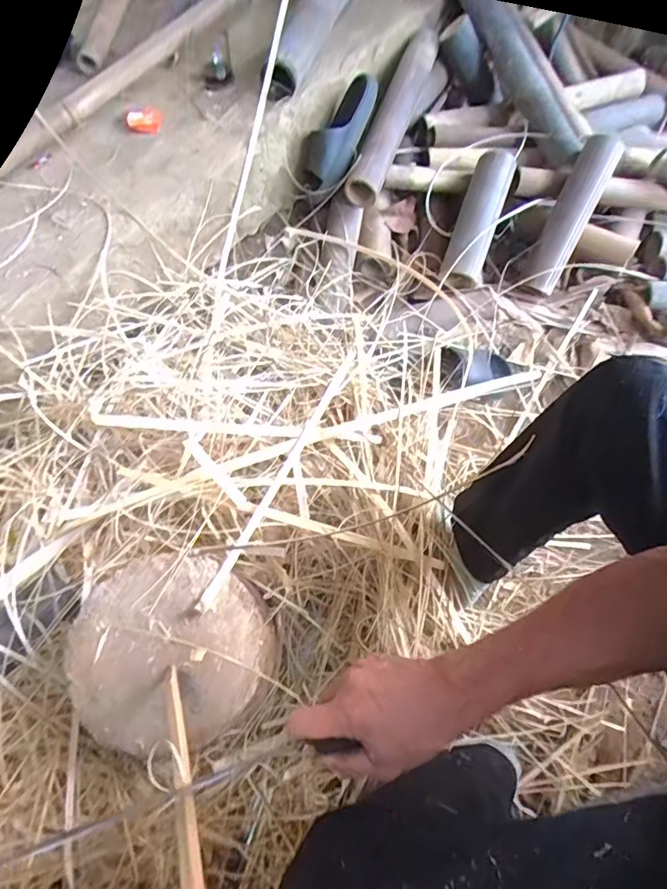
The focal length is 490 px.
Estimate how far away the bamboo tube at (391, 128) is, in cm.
103.8
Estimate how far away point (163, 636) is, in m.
0.616
